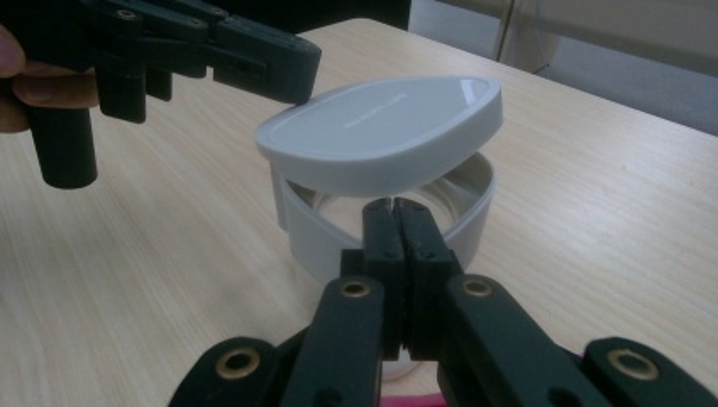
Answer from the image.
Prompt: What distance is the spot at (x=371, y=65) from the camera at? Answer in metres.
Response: Approx. 0.461 m

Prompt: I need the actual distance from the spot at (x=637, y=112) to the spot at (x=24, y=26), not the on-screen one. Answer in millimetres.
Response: Approx. 481 mm

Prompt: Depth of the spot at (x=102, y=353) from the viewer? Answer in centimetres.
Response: Approx. 19.5 cm

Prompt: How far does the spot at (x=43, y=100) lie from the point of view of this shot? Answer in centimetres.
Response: Approx. 16.9 cm

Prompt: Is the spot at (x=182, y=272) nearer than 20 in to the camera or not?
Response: Yep

